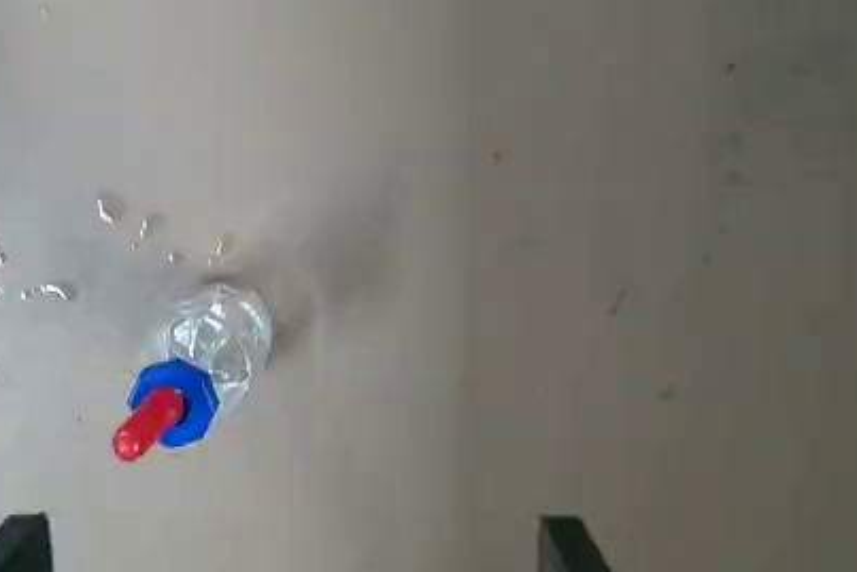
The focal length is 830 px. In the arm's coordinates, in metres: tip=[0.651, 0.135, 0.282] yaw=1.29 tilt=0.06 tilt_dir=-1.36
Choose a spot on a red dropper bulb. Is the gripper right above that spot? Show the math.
Red dropper bulb: at (158, 413)
Spot straight below the gripper: (360, 266)
Offset right in the image ~ -0.075 m
Offset up in the image ~ -0.037 m
Image right, in the arm's axes = (cos(yaw), sin(yaw)) = (cos(1.29), sin(1.29)) = (0.277, 0.961)
Image up, in the arm's axes = (-sin(yaw), cos(yaw)) = (-0.961, 0.277)
Move = offset right * image right + offset up * image up = -0.075 * (0.277, 0.961) + (-0.037) * (-0.961, 0.277) = (0.015, -0.082) m
New position = tip + move = (0.651, 0.135) + (0.015, -0.082) = (0.666, 0.053) m
Distance to move = sqrt(0.015**2 + (-0.082)**2) = 0.083 m
Lined up (within 0.02 m)? 0.083 >= 0.02, so no
